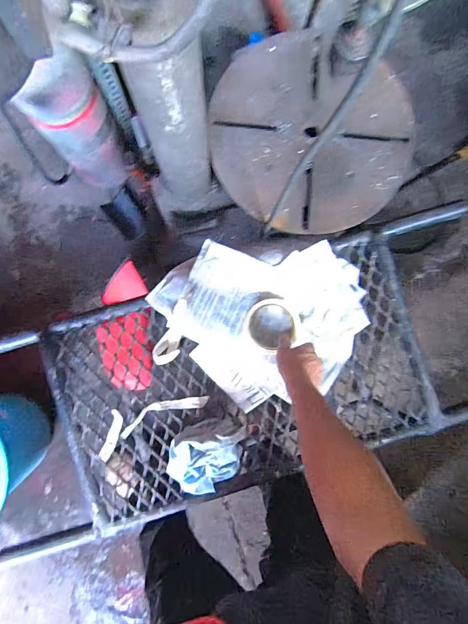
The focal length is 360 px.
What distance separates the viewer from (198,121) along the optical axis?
20.15 inches

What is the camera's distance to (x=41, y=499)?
3.795 ft

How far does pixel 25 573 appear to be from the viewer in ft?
3.780

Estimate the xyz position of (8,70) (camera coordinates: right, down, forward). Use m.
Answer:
(-0.185, -0.198, 0.293)

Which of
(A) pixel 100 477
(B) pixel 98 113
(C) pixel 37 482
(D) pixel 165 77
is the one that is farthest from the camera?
(C) pixel 37 482

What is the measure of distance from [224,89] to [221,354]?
51.6 cm

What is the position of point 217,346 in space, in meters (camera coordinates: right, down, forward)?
(-0.030, 0.064, 0.660)

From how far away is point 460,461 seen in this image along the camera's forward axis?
1.262m

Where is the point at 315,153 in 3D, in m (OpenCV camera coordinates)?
(0.161, -0.312, 0.702)

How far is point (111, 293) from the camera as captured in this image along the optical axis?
89.7 cm

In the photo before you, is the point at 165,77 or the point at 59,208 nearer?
the point at 165,77

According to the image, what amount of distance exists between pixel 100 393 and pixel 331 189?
58.5cm

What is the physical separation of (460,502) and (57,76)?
1.666 metres

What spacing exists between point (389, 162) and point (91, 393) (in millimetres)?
720

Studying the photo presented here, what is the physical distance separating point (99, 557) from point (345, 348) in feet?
3.647

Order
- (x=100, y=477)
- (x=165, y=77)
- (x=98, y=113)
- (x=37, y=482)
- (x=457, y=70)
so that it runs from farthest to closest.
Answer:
1. (x=457, y=70)
2. (x=37, y=482)
3. (x=98, y=113)
4. (x=100, y=477)
5. (x=165, y=77)

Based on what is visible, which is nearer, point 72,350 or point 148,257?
point 72,350

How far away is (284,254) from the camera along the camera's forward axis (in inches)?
26.47

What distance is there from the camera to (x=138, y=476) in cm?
65.3

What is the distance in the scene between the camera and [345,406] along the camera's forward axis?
664 mm

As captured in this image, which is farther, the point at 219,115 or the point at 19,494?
the point at 19,494

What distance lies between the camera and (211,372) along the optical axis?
66.3 centimetres

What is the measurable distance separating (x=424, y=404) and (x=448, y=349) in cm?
67.7
